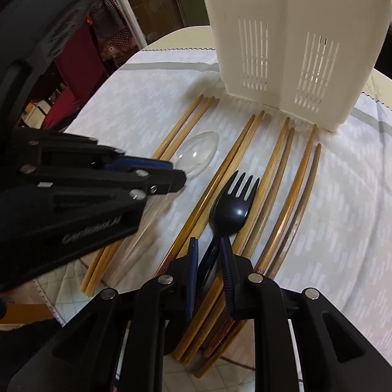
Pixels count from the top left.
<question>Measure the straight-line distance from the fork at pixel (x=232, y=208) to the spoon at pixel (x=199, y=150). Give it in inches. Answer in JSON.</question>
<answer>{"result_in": 2.6}</answer>
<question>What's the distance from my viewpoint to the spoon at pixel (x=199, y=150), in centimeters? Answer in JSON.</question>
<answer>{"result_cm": 16.8}</answer>
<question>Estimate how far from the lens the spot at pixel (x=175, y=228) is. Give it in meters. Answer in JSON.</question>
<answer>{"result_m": 0.148}</answer>
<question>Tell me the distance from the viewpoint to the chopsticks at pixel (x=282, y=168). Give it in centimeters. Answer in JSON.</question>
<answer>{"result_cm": 14.3}</answer>
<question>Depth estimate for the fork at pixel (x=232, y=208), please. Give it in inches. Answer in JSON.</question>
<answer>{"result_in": 5.3}</answer>
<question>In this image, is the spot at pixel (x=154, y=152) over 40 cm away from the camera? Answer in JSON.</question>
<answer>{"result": false}</answer>
